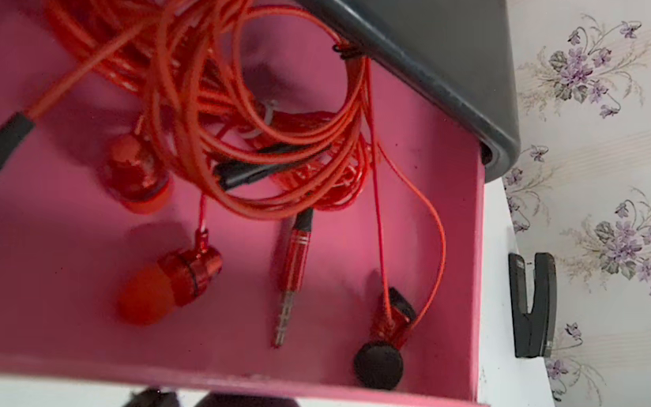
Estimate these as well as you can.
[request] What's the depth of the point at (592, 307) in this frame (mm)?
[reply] 651 mm
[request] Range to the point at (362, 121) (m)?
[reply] 0.187 m
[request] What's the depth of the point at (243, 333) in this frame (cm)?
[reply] 16.6 cm
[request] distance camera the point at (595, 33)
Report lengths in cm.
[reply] 59.7 cm
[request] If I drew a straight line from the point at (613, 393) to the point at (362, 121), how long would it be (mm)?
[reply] 629 mm
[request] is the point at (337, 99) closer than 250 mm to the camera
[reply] yes
